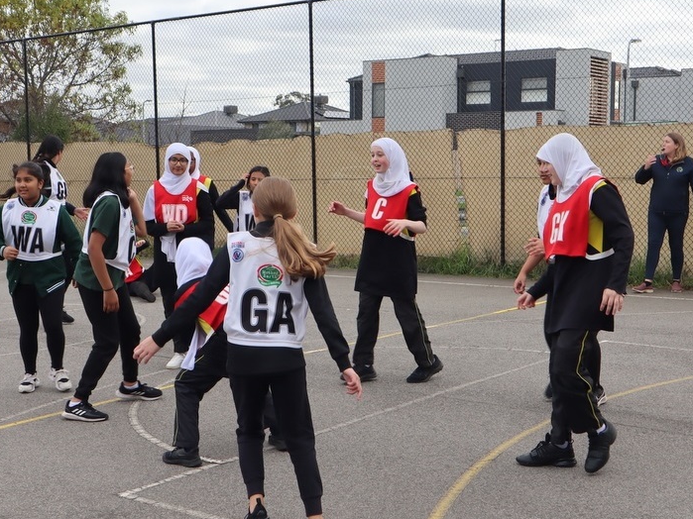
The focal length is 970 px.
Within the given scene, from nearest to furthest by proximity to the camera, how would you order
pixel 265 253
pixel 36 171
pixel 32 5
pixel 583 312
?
pixel 265 253 → pixel 583 312 → pixel 36 171 → pixel 32 5

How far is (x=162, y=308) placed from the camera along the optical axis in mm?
11653

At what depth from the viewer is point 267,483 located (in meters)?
5.33

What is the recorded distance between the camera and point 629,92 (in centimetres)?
1503

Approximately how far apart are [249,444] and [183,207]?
4.43 meters

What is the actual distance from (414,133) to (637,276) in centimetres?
432

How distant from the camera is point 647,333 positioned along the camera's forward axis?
9.67 meters

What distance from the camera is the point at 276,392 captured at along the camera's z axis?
175 inches

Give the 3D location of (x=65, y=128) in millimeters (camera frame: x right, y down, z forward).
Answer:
(-6264, -2933, 21507)

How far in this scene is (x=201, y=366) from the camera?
5.61 metres

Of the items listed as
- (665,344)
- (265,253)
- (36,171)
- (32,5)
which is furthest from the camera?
(32,5)

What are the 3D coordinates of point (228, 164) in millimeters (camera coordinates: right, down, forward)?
(-2174, -1745, 17778)

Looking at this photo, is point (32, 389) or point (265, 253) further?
point (32, 389)

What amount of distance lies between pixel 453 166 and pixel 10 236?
8.82m

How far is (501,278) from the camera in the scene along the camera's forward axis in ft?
46.2

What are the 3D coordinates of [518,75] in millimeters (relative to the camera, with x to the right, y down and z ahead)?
(2615, -2804, 14749)

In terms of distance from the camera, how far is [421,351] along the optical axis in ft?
25.1

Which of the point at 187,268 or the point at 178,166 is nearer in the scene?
the point at 187,268

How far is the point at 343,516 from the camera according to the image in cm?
483

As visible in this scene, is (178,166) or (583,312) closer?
(583,312)

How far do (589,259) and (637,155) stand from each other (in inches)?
342

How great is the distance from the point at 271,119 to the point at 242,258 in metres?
13.3

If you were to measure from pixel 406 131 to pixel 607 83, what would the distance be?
3.25 m
